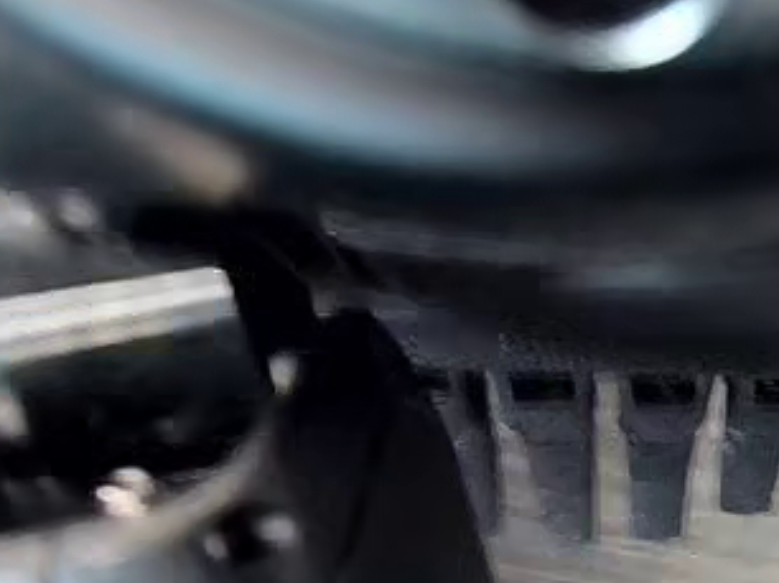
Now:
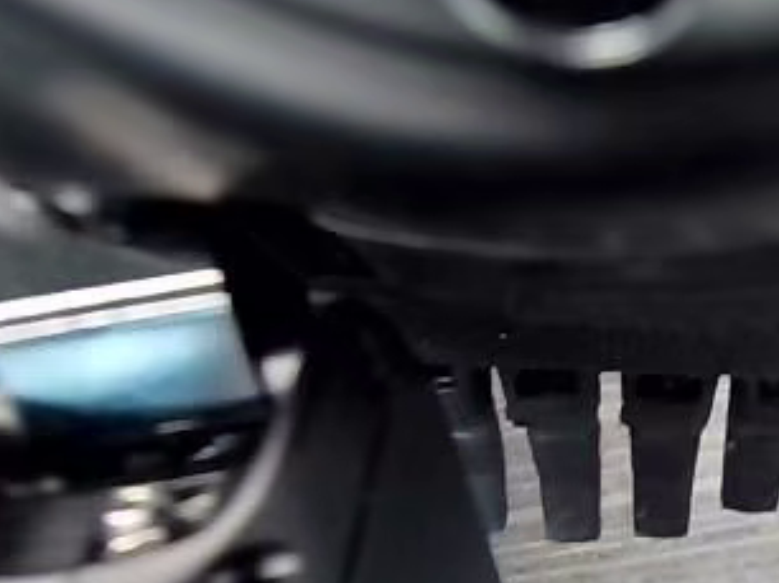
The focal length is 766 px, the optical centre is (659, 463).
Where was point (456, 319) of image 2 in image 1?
on the gripper
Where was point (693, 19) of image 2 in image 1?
moved
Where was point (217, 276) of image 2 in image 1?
on the gripper
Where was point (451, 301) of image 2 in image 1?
on the gripper
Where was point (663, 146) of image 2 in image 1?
on the gripper
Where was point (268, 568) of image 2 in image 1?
on the gripper
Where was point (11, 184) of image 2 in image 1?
on the gripper
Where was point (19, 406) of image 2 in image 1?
moved
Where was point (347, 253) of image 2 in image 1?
on the gripper
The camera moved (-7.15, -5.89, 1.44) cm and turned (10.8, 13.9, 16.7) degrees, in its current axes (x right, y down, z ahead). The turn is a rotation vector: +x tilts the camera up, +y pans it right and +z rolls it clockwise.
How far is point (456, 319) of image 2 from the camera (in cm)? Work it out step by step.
In image 1: it moves with the camera, so can't triangulate
Estimated depth ≈ 6.7 cm
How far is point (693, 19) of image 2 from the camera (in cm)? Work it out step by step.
In image 1: it moved, so can't triangulate
Estimated depth ≈ 4.4 cm
